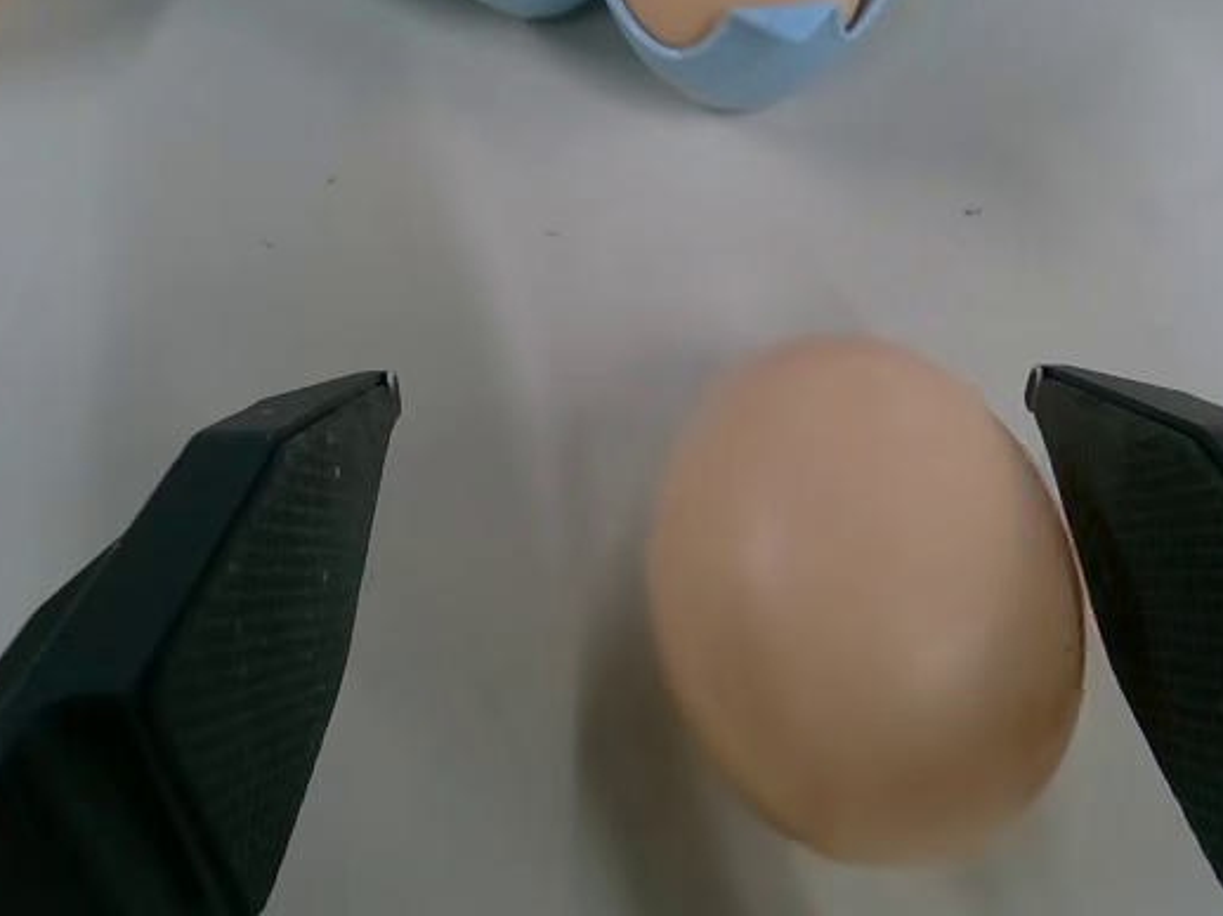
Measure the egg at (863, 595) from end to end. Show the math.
True size: about 4.9 cm
Endpoints: (800, 342), (928, 855)
Size in pixels = sqrt((928 - 800)^2 + (855 - 342)^2) = 529 px
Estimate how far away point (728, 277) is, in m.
0.15
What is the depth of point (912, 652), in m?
0.08
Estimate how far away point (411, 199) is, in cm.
16.0
